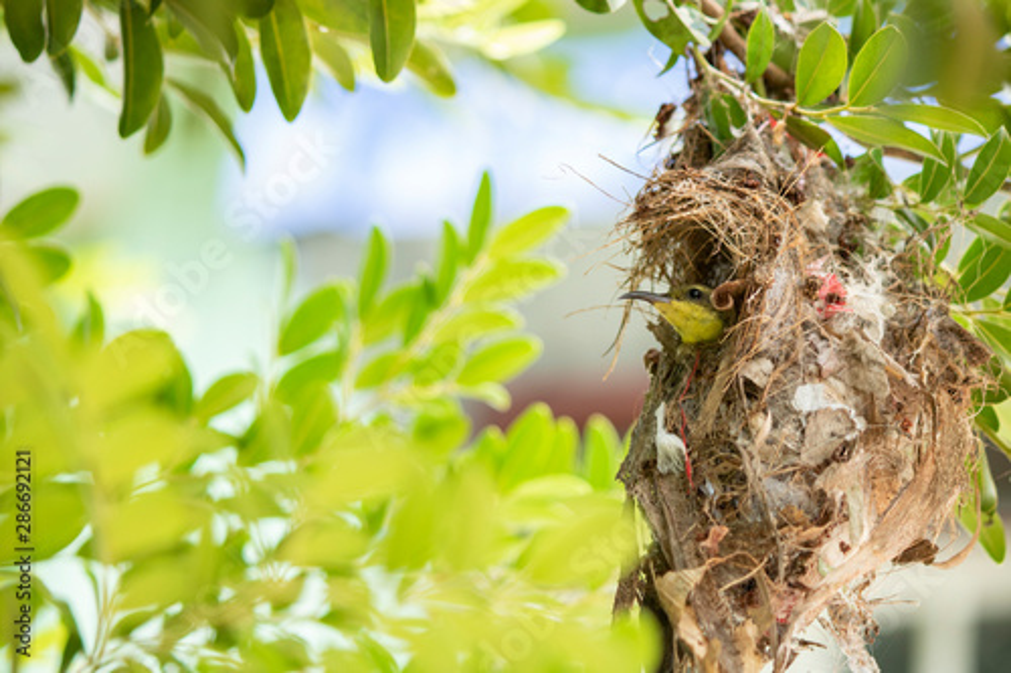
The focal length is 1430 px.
What's the depth to the green leaf @ x=884, y=134? About 0.512 meters from the camera.
wondering how long the green leaf @ x=884, y=134 is Maybe 0.043 meters.
